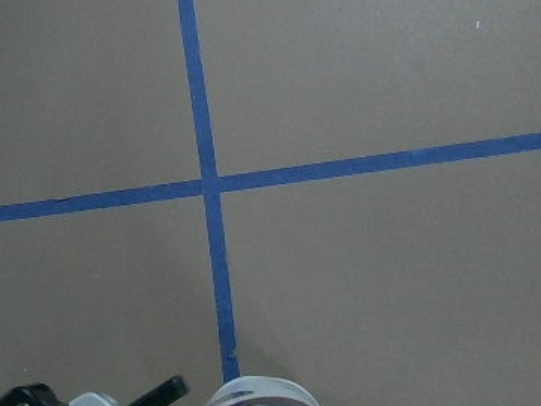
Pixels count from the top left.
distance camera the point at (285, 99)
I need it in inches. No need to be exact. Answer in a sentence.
From the lens, the point at (285, 99) is about 17 in away.

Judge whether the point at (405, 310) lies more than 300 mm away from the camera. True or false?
True

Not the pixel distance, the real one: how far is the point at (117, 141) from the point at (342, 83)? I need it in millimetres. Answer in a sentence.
The segment joining the point at (117, 141) and the point at (342, 83) has a length of 143 mm.

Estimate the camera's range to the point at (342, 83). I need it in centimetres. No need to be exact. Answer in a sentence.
The distance from the camera to the point at (342, 83) is 43 cm.

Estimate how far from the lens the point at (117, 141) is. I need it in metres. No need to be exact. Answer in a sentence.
The distance from the camera to the point at (117, 141) is 0.43 m.

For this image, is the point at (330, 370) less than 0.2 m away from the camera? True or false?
False

